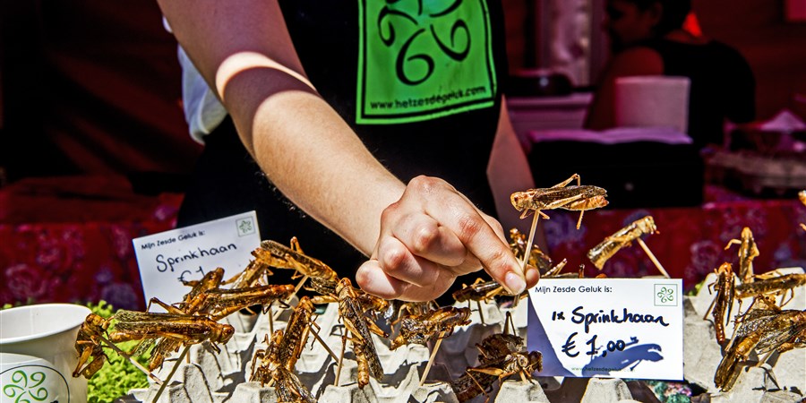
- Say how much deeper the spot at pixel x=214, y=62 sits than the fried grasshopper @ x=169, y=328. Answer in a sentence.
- Depth-wise, the spot at pixel x=214, y=62 exceeds the fried grasshopper @ x=169, y=328 by 105 millimeters.
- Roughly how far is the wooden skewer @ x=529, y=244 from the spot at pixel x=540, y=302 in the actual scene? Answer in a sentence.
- The spot at pixel x=540, y=302 lies at a distance from the wooden skewer @ x=529, y=244 of about 87 millimeters.
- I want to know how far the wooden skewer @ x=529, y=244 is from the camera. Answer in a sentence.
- The wooden skewer @ x=529, y=244 is at a depth of 559 millimeters.
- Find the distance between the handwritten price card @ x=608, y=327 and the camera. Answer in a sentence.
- The distance from the camera to the handwritten price card @ x=608, y=327 is 626 millimeters.
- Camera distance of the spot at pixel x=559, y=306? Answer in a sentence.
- Along the camera's viewing axis, the spot at pixel x=559, y=306 is 634 millimeters out.
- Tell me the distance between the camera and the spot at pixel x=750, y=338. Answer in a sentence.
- The distance between the lens and the spot at pixel x=750, y=338 is 604 millimeters.
